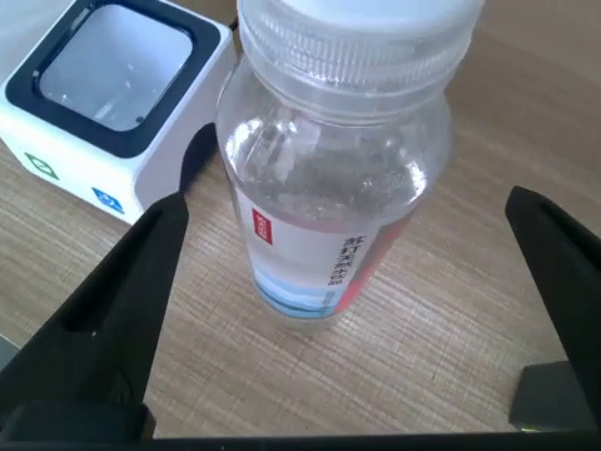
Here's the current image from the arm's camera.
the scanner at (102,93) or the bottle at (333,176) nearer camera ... The bottle.
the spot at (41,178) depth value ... 0.255 metres.
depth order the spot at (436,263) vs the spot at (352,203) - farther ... The spot at (436,263).
